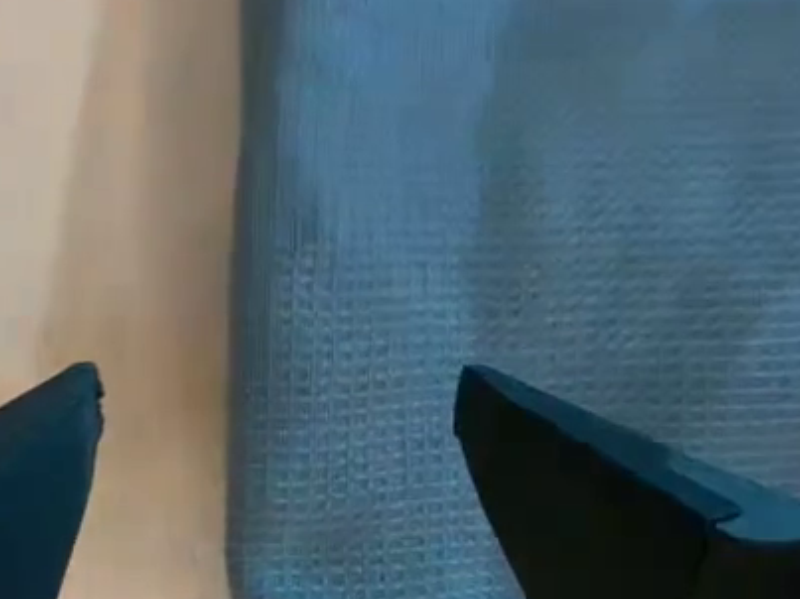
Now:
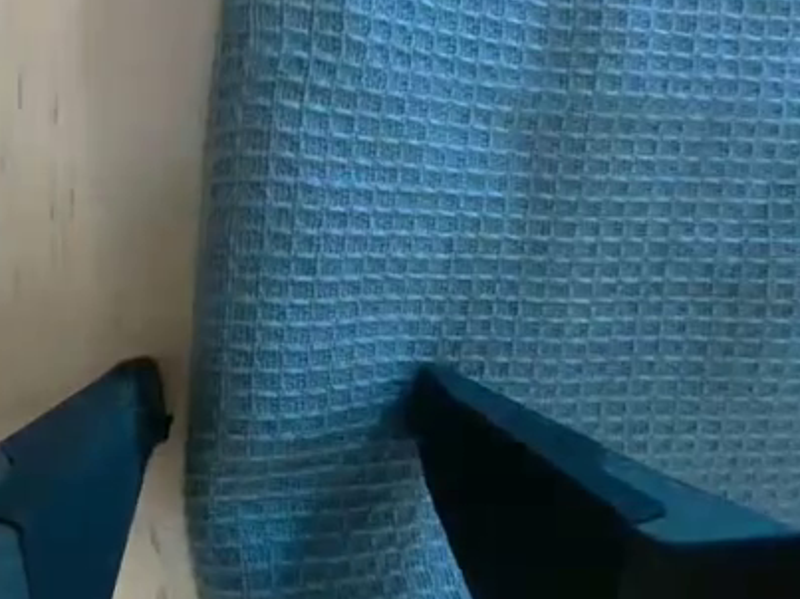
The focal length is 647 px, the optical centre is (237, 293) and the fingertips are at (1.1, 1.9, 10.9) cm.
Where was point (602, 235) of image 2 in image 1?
[540, 348]
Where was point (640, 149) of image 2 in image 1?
[564, 282]
